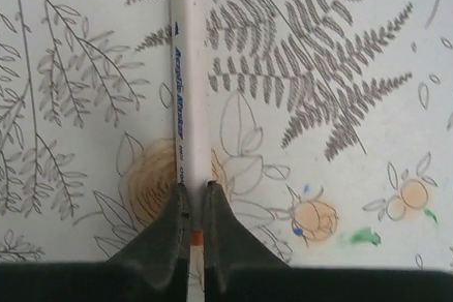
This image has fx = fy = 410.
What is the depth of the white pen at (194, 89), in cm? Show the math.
Physical size ≈ 1.2 cm
Opposite edges: (175, 91), (207, 89)
Size in the image = sqrt((207 - 175)^2 + (91 - 89)^2) = 32 px
Distance from the camera = focal length * physical size / size in the image = 410 * 1.2 / 32 = 15.4 cm
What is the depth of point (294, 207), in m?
0.162
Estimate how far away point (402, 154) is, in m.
0.166
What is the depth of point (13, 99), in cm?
14.8
